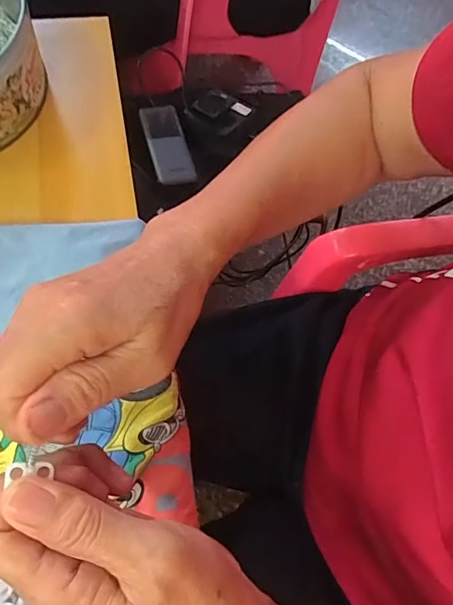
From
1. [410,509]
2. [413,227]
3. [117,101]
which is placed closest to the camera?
[410,509]

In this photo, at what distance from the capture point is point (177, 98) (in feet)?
2.14

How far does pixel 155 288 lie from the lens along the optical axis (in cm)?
21.1

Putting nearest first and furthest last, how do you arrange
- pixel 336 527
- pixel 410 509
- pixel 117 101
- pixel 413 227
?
pixel 410 509 → pixel 336 527 → pixel 117 101 → pixel 413 227

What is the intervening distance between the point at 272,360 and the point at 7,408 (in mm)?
302

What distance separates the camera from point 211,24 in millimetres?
759

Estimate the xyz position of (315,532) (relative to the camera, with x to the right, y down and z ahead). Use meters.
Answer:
(0.070, 0.191, 0.382)

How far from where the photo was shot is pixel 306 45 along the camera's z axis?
861mm

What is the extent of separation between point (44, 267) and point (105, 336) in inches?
6.37

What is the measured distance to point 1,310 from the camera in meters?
0.31

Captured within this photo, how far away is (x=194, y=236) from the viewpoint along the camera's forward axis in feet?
0.79

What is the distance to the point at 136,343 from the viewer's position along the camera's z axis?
0.20 meters

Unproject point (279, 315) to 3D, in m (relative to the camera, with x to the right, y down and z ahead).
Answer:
(0.050, 0.015, 0.475)

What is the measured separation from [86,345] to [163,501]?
5.44 inches

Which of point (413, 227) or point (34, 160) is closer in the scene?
point (34, 160)

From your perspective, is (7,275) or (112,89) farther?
(112,89)

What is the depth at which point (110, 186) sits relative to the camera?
377mm

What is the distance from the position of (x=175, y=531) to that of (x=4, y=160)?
1.042 feet

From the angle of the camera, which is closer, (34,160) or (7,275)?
(7,275)

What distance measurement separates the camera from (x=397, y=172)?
0.35 meters

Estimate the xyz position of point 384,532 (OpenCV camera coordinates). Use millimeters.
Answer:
(104, 157, 317)

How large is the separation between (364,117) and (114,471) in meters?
0.27

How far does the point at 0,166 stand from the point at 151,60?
20.09 inches
